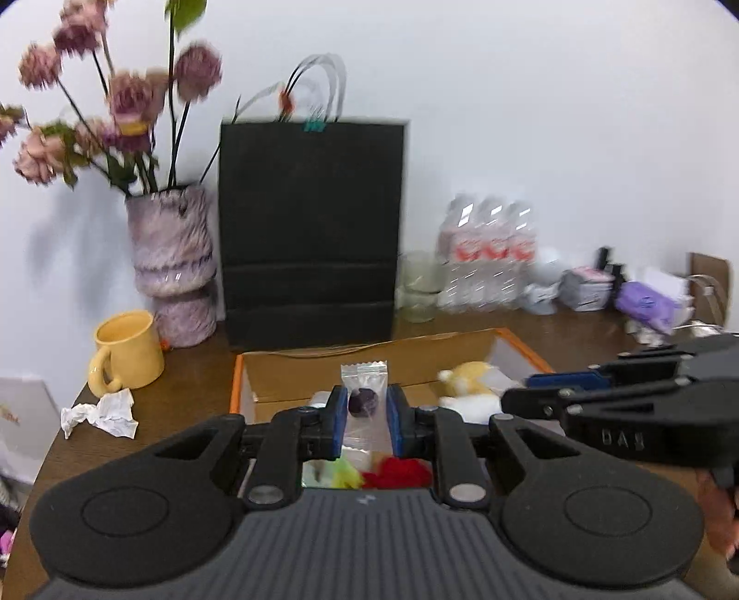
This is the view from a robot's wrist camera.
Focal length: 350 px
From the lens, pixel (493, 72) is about 48.8 cm away.
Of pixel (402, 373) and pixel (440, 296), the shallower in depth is pixel (402, 373).
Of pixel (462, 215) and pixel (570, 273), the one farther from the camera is pixel (570, 273).
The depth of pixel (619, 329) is 59.3 cm.
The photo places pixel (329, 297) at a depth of 49.0 cm.
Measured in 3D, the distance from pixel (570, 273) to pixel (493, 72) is 45.5 cm.
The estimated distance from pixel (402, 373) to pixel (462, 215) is 30.8 cm.
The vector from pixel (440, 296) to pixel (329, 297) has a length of 21.6 cm.
